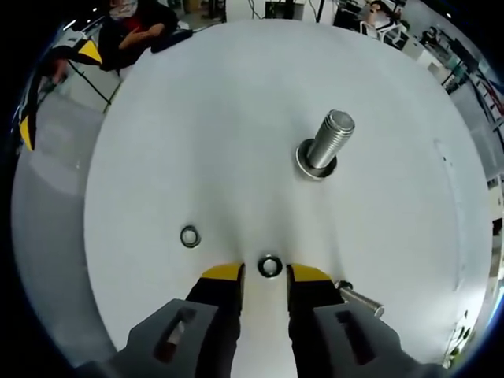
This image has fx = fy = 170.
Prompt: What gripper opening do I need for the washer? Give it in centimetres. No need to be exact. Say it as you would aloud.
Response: Two centimetres

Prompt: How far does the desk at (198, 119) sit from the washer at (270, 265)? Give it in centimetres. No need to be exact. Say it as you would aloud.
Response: Sixteen centimetres

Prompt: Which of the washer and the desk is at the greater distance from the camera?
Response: The desk

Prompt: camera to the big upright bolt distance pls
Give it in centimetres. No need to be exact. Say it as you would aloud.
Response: Nine centimetres

